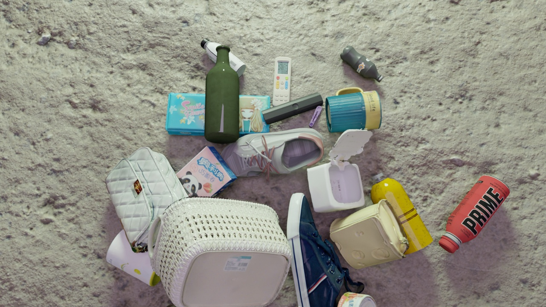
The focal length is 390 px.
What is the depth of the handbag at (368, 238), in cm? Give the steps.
Opposite edges: (339, 251), (400, 225)
Physical size across the line of sight ≈ 13.0 cm
Size in pixels = √((400 - 339)² + (251 - 225)²) = 66 px
Depth = focal length × physical size / size in pixels = 390 × 13.0 / 66 = 76.8 cm
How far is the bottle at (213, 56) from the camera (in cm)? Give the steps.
Opposite edges: (201, 41), (243, 73)
Physical size across the line of sight ≈ 12.1 cm
Size in pixels = √((243 - 201)² + (73 - 41)²) = 53 px
Depth = focal length × physical size / size in pixels = 390 × 12.1 / 53 = 89.0 cm
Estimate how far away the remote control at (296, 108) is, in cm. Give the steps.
Opposite edges: (263, 118), (322, 98)
Physical size across the line of sight ≈ 13.7 cm
Size in pixels = √((322 - 263)² + (118 - 98)²) = 62 px
Depth = focal length × physical size / size in pixels = 390 × 13.7 / 62 = 86.2 cm
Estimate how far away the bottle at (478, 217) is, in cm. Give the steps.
Opposite edges: (499, 179), (444, 249)
Physical size across the line of sight ≈ 18.2 cm
Size in pixels = √((499 - 444)² + (249 - 179)²) = 89 px
Depth = focal length × physical size / size in pixels = 390 × 18.2 / 89 = 79.8 cm
